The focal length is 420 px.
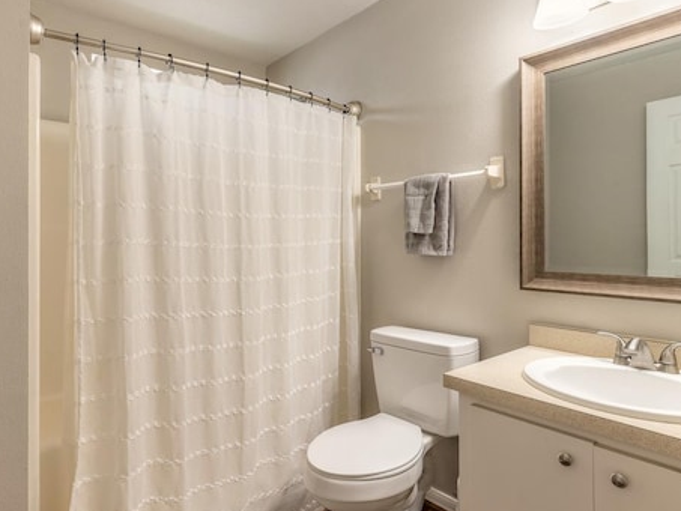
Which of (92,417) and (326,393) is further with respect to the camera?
(326,393)

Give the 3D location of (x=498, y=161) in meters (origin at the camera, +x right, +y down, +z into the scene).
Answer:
(0.62, -0.38, 1.75)

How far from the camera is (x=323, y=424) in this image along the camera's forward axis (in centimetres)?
215

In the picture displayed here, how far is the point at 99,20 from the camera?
2107 millimetres

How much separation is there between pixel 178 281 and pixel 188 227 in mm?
214

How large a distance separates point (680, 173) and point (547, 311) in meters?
0.59

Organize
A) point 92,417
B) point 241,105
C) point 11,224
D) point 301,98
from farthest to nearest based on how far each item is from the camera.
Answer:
1. point 301,98
2. point 241,105
3. point 92,417
4. point 11,224

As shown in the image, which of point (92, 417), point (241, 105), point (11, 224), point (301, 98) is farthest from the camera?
point (301, 98)

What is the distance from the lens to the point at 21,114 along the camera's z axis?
0.86 metres

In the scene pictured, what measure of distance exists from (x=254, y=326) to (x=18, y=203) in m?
1.08

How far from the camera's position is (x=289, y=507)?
1.94 meters

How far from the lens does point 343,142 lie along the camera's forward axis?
7.33ft

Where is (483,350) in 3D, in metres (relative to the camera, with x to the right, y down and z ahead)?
(0.57, 0.39, 1.83)

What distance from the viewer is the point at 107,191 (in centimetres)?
141

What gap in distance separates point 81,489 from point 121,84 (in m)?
1.42

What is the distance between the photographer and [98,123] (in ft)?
4.49

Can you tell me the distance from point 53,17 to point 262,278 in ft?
5.67

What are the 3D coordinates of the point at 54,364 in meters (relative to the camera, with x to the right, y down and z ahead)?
(-1.30, 0.50, 1.80)

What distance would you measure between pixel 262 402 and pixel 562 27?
187 cm

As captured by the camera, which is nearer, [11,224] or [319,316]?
[11,224]

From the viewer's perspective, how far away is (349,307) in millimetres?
2248

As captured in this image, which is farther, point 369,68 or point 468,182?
point 369,68

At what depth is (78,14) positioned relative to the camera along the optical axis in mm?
2037
